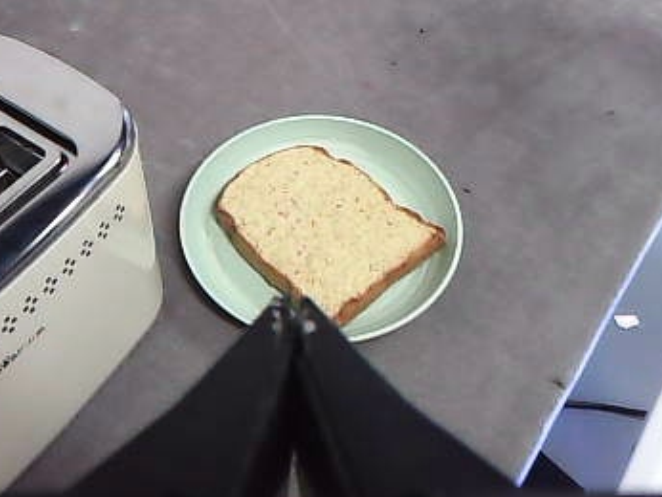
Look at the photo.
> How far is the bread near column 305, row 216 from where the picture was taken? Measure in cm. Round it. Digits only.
63
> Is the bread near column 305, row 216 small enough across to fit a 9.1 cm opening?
Nope.
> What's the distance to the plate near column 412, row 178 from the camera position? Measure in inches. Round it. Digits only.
27
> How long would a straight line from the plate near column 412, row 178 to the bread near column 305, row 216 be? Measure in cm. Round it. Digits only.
10
